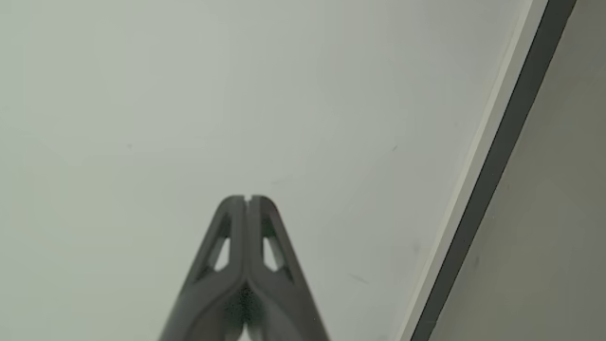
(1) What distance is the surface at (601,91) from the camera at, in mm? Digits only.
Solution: 642
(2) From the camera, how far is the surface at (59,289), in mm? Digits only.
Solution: 800
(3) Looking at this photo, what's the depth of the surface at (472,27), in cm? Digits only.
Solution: 68.4
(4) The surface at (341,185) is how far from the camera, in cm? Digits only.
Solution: 78.5
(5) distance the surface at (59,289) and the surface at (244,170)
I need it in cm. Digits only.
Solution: 41.7
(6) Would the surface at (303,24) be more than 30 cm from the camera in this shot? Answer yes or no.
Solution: Yes.
